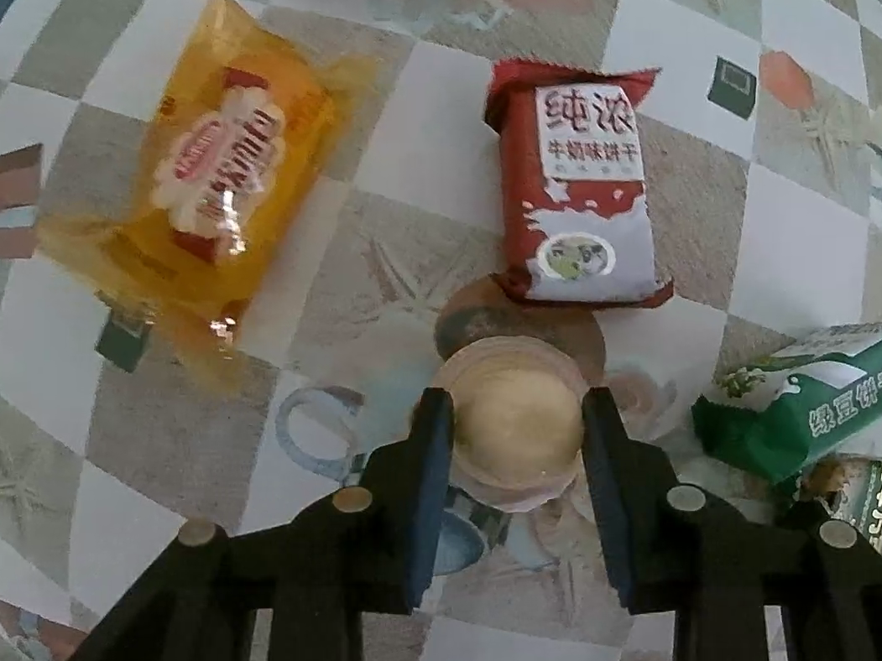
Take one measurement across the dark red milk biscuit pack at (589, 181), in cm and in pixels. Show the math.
Physical size ≈ 4.2 cm
Endpoints: (501, 188), (645, 178)
Apparent size = √((645 - 501)² + (188 - 178)²) = 144 px
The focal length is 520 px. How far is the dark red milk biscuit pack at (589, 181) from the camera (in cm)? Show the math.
Depth = focal length · physical size / apparent size = 520 · 4.2 / 144 = 15.2 cm
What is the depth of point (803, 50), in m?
0.197
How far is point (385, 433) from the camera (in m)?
0.143
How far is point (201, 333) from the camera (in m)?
0.136
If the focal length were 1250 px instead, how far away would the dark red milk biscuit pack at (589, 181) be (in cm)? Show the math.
Depth = focal length · physical size / apparent size = 1250 · 4.2 / 144 = 36.5 cm
